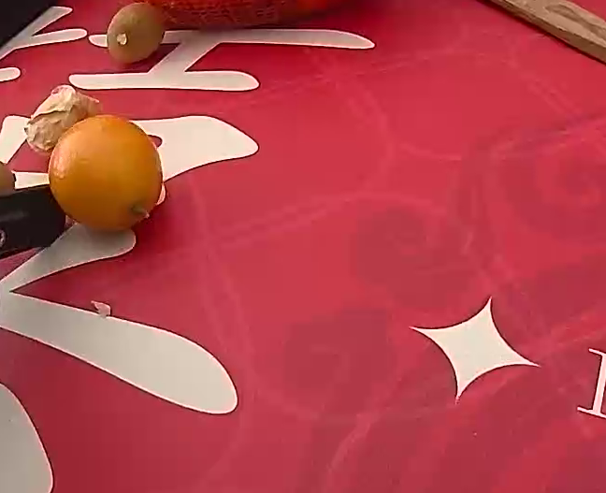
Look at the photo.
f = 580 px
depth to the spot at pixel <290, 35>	24 centimeters
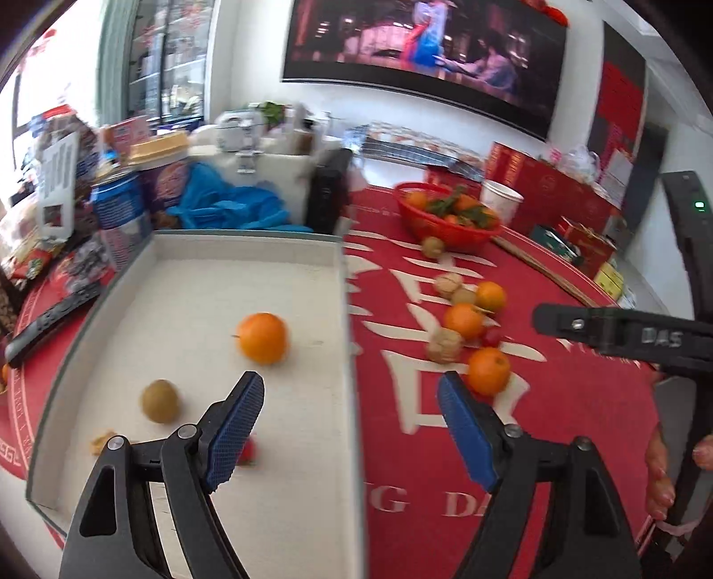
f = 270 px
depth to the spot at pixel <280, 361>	19 centimeters
